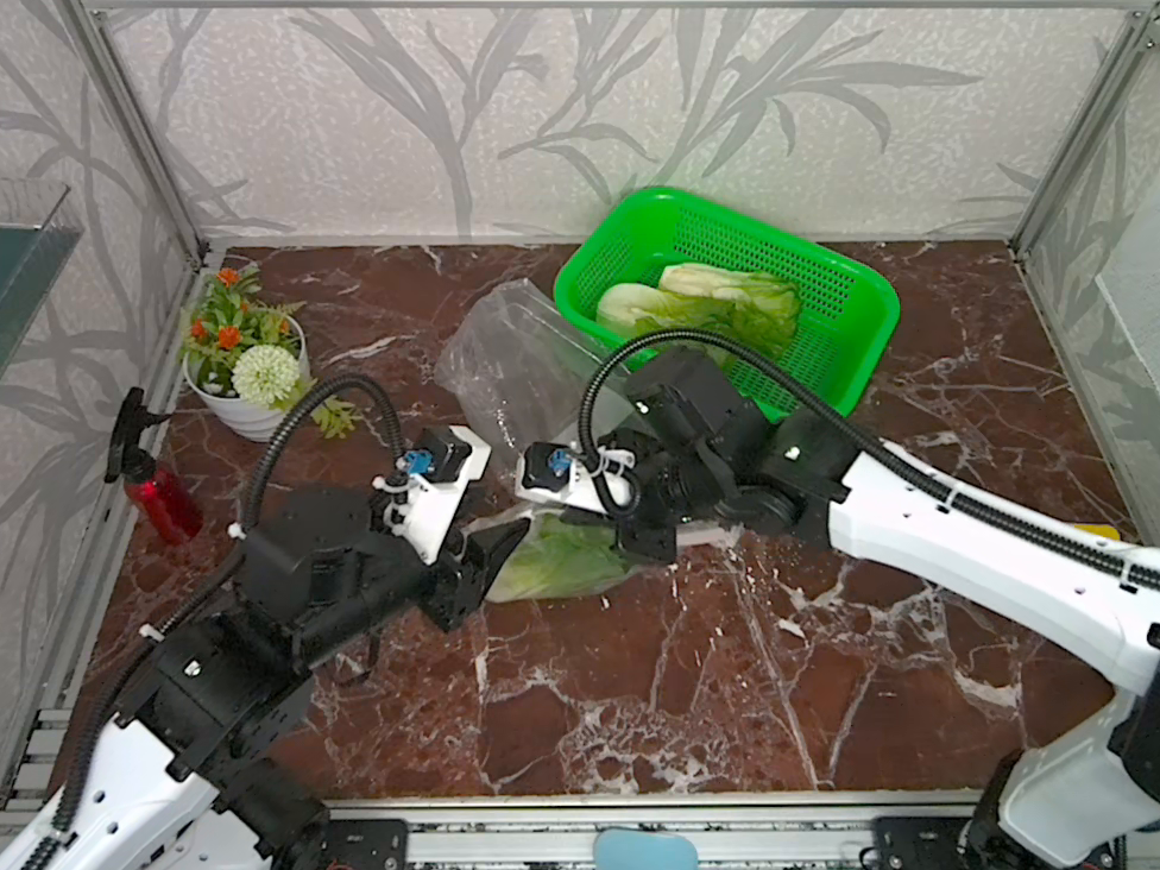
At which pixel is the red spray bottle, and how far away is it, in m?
(174, 515), 0.916 m
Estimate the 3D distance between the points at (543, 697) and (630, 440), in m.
0.312
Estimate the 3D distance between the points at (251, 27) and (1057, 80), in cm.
97.3
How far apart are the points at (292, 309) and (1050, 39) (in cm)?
93.6
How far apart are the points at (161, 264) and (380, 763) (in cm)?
73.9
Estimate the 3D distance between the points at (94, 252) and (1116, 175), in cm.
125.1
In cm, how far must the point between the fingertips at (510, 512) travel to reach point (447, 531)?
10.5
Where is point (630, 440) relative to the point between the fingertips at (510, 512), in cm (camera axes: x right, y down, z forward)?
9.7, -5.9, -0.2
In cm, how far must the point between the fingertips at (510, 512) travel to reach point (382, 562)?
13.4
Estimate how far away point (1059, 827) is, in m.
0.599
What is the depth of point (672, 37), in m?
1.032
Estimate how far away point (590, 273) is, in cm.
110.9
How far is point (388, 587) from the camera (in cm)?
59.5
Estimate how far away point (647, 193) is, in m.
1.193
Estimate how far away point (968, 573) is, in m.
0.496
